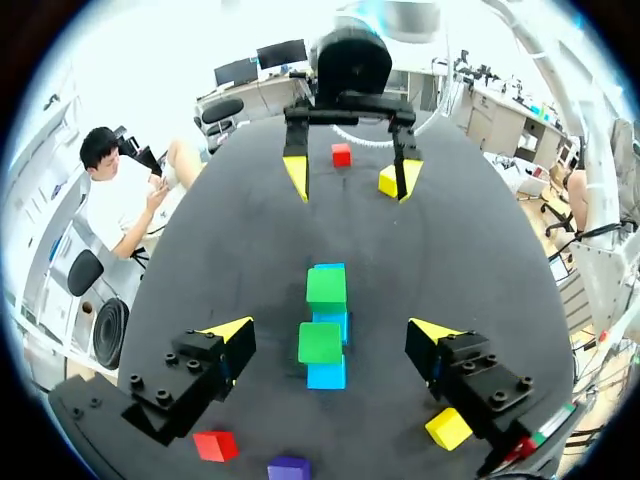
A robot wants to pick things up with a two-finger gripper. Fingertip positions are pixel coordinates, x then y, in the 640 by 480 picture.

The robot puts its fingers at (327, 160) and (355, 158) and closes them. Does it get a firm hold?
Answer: Yes

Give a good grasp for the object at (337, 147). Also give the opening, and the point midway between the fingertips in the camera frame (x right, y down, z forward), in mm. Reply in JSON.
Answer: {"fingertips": [[328, 160], [355, 158]], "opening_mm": 50, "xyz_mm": [22, -156, 362]}

